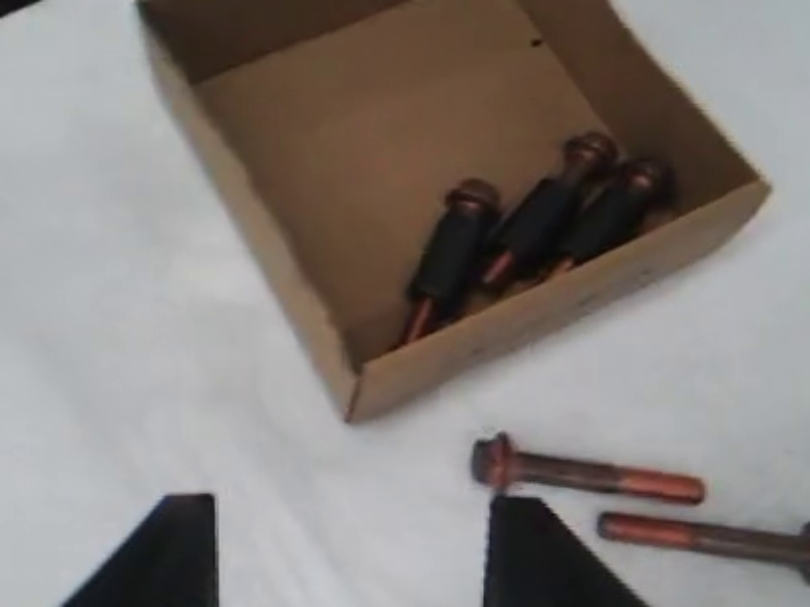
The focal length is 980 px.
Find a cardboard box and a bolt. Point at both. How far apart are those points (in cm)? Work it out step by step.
Cardboard box: pixel (426, 44), depth ≈ 37.9 cm
Bolt: pixel (500, 464), depth ≈ 30.4 cm
Gap across the image ≈ 15.1 cm
Depth gap = 37.9 - 30.4 = 7.5 cm
Distance = sqrt(gap across the image^2 + depth gap^2) = sqrt(15.1^2 + 7.5^2) = 16.9 cm
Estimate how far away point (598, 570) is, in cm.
9.6
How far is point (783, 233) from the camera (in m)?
0.362
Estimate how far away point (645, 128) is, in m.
0.350
